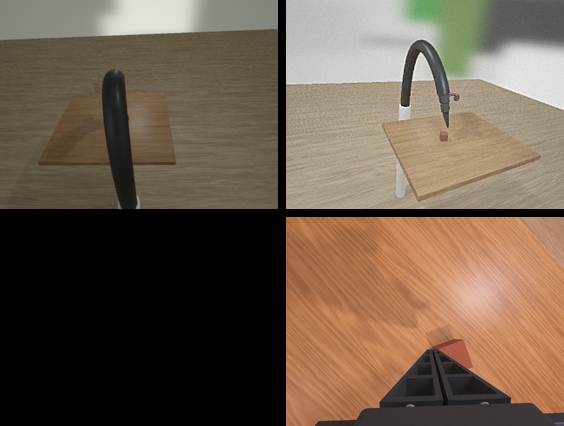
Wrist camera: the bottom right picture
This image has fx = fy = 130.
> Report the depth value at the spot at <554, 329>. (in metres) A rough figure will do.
0.25 metres
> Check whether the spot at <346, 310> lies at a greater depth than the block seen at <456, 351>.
yep
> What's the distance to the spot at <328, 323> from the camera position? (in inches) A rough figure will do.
8 inches
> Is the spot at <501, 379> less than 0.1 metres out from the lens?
nope
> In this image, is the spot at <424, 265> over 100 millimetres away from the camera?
yep
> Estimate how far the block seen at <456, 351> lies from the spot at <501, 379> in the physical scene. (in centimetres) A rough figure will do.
12 centimetres
